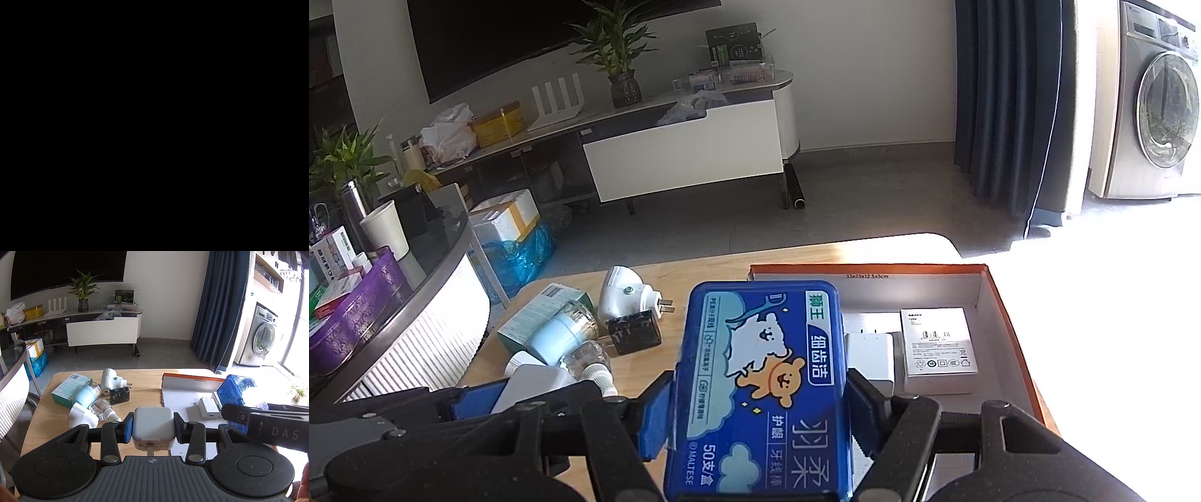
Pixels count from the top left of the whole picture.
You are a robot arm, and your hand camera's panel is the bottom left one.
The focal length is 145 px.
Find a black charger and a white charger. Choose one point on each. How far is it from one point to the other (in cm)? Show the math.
Black charger: at (119, 396), depth: about 32.0 cm
White charger: at (207, 408), depth: about 31.1 cm
Offset across the image: about 20.2 cm
Depth offset = 32.0 - 31.1 = 0.9 cm
Distance = sqrt(offset across the image^2 + depth offset^2) = sqrt(20.2^2 + 0.9^2) = 20.2 cm
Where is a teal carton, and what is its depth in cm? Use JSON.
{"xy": [67, 389], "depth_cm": 30.3}
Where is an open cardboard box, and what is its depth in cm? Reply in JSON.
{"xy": [174, 399], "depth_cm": 36.2}
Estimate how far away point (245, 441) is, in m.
0.072
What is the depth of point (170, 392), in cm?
38.5
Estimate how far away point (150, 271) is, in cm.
113.1
